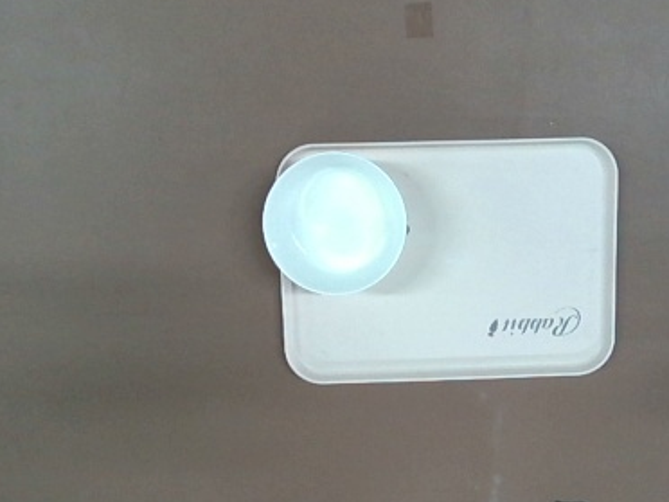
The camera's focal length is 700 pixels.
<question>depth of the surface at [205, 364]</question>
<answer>approx. 662 mm</answer>
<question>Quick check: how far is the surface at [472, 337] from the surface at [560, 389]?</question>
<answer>approx. 99 mm</answer>
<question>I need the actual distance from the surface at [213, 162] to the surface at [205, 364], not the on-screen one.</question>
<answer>approx. 187 mm</answer>
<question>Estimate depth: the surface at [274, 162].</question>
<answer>approx. 632 mm</answer>
